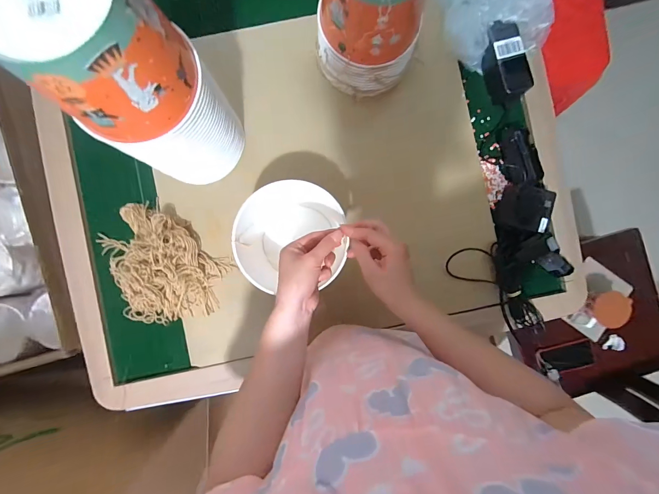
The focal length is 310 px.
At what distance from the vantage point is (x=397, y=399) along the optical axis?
0.919ft

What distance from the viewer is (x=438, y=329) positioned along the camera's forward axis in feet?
1.255

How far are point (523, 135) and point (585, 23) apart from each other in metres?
0.484

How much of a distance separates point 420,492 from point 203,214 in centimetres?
52.2

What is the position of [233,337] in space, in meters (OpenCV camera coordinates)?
(-0.178, 0.169, 0.574)

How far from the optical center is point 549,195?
0.543 metres

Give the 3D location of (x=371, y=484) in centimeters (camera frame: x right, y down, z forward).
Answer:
(3.1, 17.3, 22.5)

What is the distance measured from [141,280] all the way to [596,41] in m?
1.165

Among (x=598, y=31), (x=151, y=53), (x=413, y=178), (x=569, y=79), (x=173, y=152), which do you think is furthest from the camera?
(x=569, y=79)

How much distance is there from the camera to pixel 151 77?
302 millimetres

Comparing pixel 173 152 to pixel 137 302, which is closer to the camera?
pixel 173 152

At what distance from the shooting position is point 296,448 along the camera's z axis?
0.931 feet

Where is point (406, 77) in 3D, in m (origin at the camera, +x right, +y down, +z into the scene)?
(0.146, -0.321, 0.584)

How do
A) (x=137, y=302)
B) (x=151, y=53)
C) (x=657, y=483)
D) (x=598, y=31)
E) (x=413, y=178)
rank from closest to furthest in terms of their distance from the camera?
(x=657, y=483) → (x=151, y=53) → (x=137, y=302) → (x=413, y=178) → (x=598, y=31)

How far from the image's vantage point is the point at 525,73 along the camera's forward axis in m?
0.551

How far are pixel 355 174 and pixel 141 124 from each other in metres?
0.390

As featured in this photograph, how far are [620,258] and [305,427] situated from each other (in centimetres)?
115.4

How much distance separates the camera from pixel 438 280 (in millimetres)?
591

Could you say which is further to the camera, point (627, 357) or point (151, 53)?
point (627, 357)

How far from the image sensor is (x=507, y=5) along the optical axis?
0.536 m

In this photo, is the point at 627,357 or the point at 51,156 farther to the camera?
the point at 627,357

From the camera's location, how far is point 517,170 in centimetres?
57.6

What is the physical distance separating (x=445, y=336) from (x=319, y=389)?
16.7 cm
